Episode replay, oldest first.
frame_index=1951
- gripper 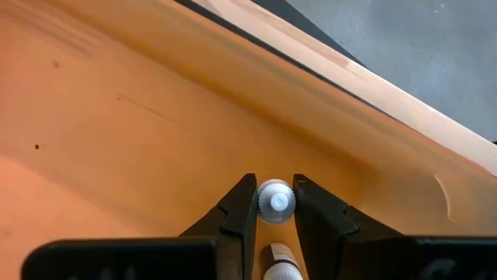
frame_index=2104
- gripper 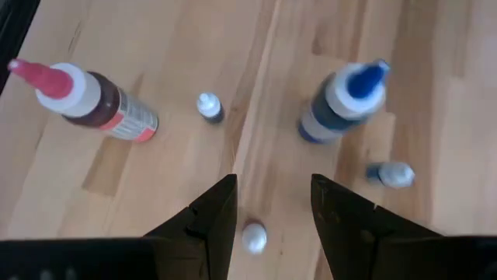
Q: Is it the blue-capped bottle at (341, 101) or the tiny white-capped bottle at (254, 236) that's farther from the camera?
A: tiny white-capped bottle
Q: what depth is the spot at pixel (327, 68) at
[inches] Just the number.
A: 9.2
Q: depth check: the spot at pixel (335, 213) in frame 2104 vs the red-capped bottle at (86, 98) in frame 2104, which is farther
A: red-capped bottle at (86, 98) in frame 2104
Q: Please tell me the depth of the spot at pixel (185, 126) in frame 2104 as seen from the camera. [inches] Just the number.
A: 8.9
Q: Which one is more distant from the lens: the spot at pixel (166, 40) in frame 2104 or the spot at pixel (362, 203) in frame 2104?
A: spot at pixel (166, 40) in frame 2104
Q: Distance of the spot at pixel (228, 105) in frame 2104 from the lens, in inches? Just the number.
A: 9.0
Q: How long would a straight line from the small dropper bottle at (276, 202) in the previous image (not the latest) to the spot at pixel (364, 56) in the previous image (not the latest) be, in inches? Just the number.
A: 42.3
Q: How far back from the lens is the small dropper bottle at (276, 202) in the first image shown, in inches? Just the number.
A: 3.6
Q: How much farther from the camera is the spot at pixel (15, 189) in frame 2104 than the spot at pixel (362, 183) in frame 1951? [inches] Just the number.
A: 3.1
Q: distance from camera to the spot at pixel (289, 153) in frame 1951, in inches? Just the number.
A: 5.4
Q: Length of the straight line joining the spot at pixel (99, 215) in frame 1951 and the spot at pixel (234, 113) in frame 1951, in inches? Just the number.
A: 3.6
